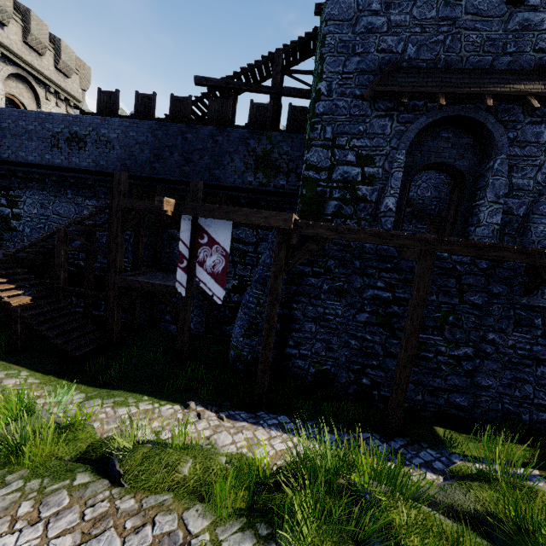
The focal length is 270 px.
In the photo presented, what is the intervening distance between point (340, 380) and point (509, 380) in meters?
5.32

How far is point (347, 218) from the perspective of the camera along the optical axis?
33.6 ft

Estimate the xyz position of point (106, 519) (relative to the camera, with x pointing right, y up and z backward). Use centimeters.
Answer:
(-201, -296, -329)

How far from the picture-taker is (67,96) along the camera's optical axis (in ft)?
66.6

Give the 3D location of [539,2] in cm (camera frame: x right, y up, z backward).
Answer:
(819, 833, -839)

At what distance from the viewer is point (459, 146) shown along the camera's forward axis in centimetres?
998

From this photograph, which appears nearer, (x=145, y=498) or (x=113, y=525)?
(x=113, y=525)

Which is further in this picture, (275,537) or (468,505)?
(468,505)

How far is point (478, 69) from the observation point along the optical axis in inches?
349

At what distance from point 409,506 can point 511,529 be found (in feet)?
5.10

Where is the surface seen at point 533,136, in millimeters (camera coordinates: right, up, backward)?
(8391, 4381, -8789)

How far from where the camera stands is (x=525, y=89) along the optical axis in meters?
8.27

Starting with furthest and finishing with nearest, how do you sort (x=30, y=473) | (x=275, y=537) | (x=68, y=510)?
(x=30, y=473) > (x=68, y=510) > (x=275, y=537)

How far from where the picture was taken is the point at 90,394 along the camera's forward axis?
26.9ft

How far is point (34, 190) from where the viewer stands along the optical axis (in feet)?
48.3

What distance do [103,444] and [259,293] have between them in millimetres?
6192

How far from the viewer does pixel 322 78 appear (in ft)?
32.5

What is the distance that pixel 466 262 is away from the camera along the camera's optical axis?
9312 millimetres

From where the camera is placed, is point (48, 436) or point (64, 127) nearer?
point (48, 436)

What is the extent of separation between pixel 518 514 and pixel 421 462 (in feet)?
14.1

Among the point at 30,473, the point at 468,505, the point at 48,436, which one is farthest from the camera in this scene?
the point at 48,436

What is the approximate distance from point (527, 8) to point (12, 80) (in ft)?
83.7

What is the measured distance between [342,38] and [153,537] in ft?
44.4
